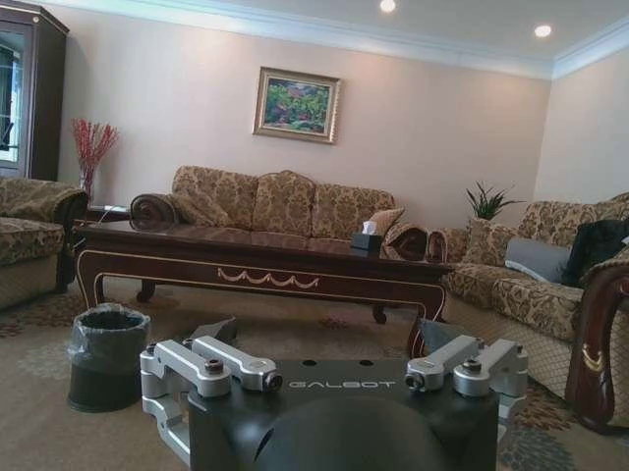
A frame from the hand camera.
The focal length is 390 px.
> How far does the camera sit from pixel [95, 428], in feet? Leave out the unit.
3.6
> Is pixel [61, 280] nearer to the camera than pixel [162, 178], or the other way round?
pixel [61, 280]
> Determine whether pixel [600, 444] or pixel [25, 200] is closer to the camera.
pixel [600, 444]
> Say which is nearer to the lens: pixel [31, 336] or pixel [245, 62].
pixel [31, 336]
